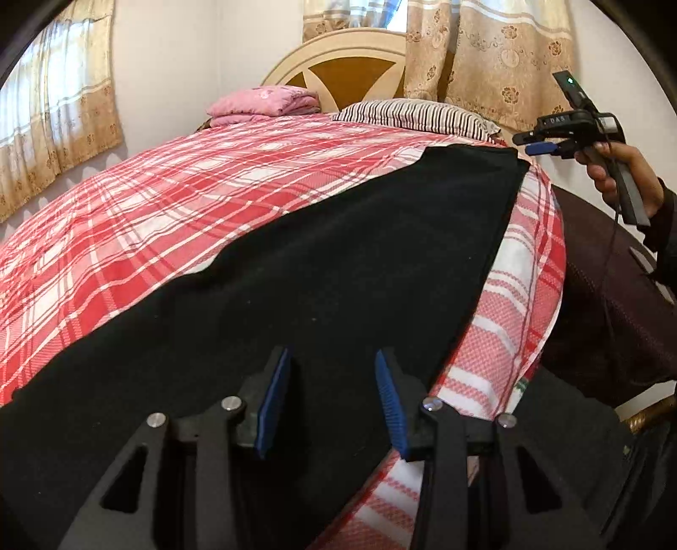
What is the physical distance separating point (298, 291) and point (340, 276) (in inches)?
1.07

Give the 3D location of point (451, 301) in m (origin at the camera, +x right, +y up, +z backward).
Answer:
(0.073, -0.007, -0.145)

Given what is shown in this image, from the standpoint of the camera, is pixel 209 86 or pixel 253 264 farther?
pixel 209 86

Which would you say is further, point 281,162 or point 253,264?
point 281,162

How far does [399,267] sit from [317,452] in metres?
0.119

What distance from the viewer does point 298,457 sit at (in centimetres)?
8.8

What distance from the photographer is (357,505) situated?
8.1 cm

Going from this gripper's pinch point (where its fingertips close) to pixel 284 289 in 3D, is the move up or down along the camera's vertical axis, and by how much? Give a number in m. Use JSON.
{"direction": "up", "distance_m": 0.035}

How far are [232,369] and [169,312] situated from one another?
0.052 m

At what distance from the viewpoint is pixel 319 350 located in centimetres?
12.3

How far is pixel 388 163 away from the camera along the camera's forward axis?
31.8 centimetres

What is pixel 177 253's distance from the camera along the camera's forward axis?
0.192 metres

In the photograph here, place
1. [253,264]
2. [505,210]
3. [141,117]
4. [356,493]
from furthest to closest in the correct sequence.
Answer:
[141,117] → [505,210] → [253,264] → [356,493]

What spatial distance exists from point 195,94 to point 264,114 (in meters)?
1.322

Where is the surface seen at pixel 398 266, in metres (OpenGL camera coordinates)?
(0.044, 0.014, -0.163)

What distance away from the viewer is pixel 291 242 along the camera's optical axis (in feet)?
0.577

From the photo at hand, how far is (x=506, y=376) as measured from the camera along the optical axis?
123 millimetres

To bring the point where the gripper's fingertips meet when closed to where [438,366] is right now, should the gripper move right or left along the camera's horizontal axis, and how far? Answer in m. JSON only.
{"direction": "right", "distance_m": 0.056}

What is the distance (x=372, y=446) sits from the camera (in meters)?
0.093

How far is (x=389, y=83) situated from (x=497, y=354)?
1355mm

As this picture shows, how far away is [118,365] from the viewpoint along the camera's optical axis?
0.097 m

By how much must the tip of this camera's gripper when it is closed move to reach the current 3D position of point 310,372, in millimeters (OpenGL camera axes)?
(-9, -4, 16)

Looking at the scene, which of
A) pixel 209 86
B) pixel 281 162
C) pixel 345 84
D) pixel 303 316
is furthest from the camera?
pixel 209 86

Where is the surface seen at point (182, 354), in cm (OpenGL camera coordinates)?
(-7.4, -3.3, -11.1)

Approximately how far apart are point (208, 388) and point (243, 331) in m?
0.035

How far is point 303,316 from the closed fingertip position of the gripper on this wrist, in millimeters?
25
